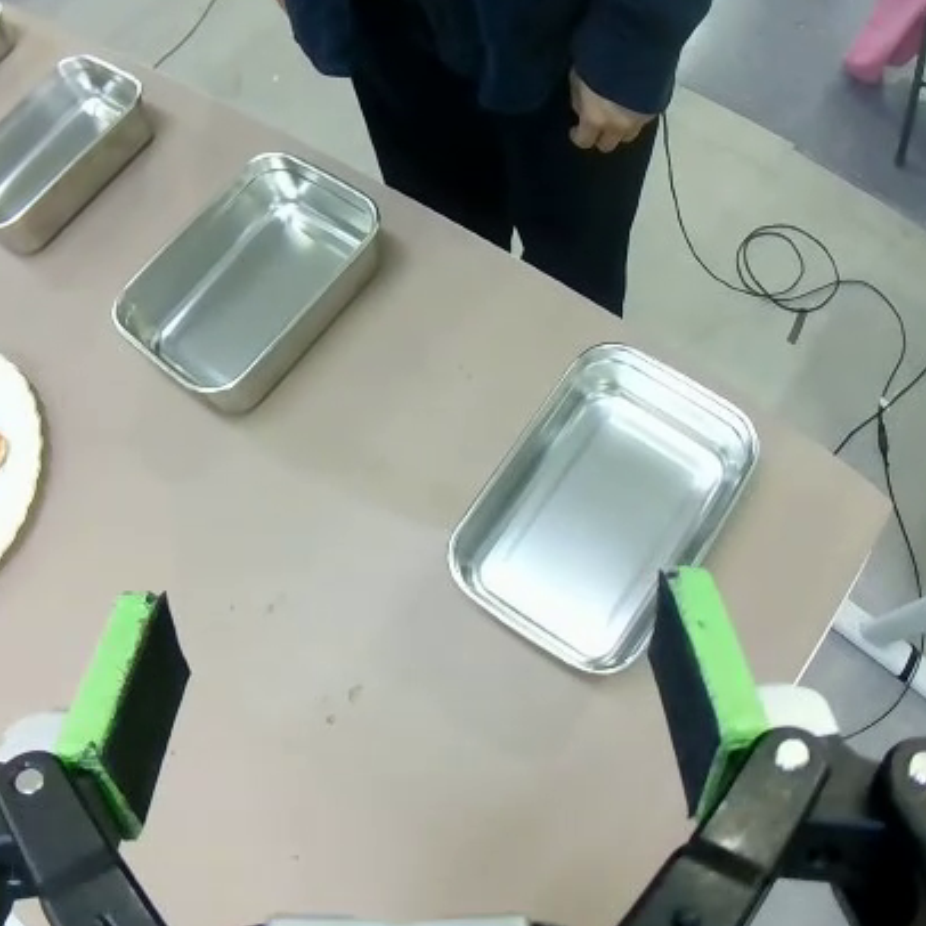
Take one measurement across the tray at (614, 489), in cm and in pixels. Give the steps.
Real size ≈ 13.3 cm
Edge pixels: (513, 447), (693, 562)
Size in pixels = √((693 − 513)² + (562 − 447)²) = 214 px
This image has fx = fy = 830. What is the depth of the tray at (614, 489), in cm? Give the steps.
Distance from the camera = focal length × real size ÷ size in pixels = 830 × 13.3 ÷ 214 = 51.6 cm
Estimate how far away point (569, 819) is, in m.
0.45
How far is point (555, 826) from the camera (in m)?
0.45
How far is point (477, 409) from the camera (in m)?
0.56
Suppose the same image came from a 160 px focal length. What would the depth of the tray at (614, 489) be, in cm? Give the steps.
Distance from the camera = focal length × real size ÷ size in pixels = 160 × 13.3 ÷ 214 = 9.9 cm
